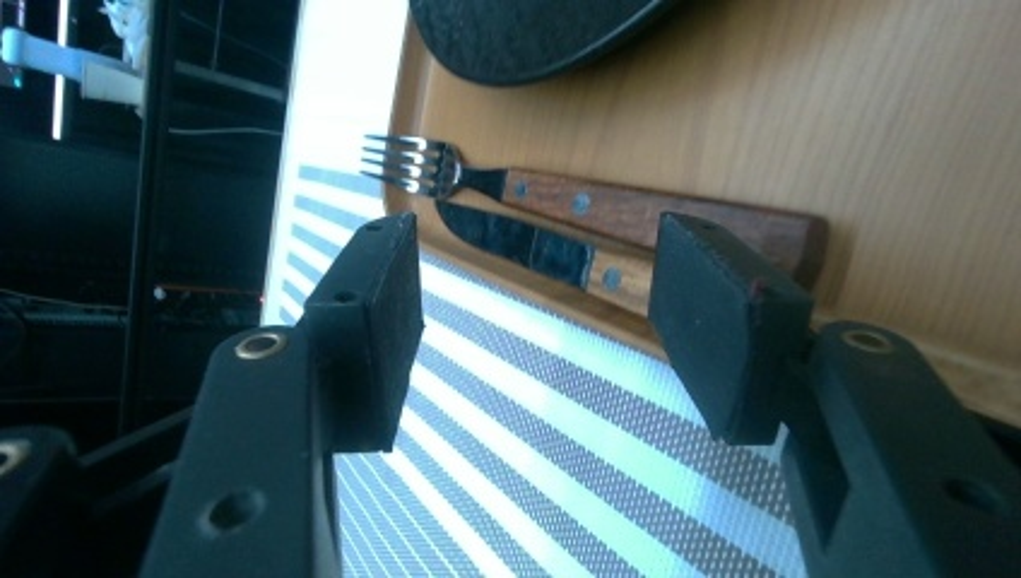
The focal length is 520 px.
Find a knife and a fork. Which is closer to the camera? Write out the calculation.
Knife: pixel (598, 268), depth ≈ 13.7 cm
Fork: pixel (415, 162), depth ≈ 21.7 cm
Depths: 13.7 < 21.7
Closer: knife
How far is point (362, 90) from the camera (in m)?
0.287
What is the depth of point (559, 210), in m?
0.146
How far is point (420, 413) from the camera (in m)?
0.219
